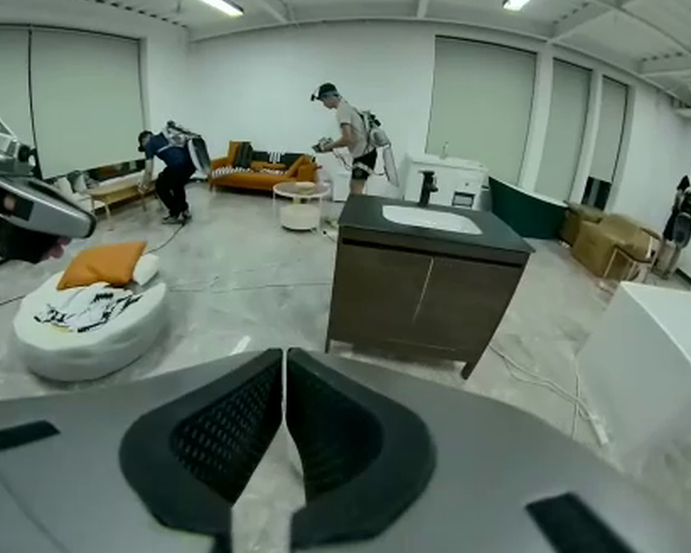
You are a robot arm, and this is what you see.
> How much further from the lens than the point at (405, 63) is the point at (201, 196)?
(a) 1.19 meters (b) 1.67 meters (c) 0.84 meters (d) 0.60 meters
(d) 0.60 meters
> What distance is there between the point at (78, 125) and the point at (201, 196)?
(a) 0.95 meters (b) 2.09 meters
(b) 2.09 meters
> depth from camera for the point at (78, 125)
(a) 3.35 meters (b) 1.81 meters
(b) 1.81 meters
